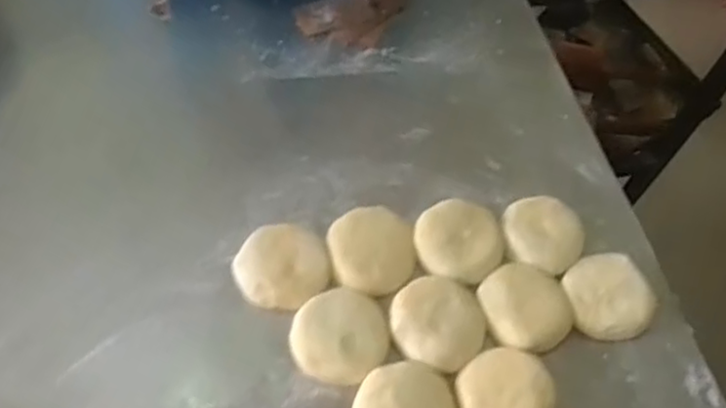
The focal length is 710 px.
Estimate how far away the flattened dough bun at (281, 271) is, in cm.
44.8
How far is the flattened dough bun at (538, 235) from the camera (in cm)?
47.2
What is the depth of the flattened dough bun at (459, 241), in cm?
46.2
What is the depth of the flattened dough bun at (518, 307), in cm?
44.6
